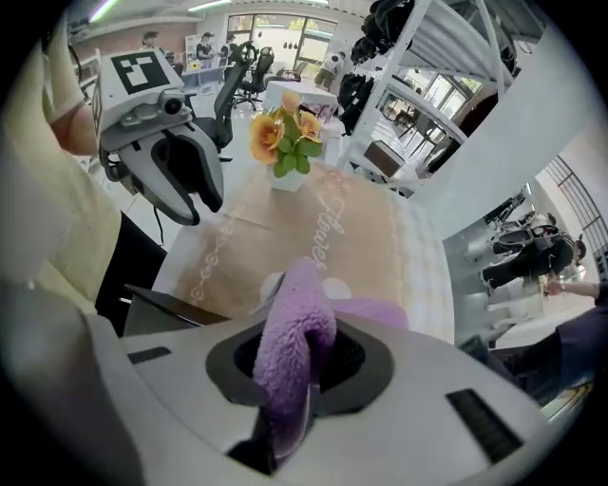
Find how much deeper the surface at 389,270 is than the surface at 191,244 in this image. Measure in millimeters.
~60 millimeters
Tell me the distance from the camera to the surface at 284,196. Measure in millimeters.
~263 millimeters
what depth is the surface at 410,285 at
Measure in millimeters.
~243 millimeters
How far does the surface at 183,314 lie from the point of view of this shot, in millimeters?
~144 millimeters
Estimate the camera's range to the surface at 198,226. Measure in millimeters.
~200 millimeters
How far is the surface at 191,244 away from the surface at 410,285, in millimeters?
~398 millimeters
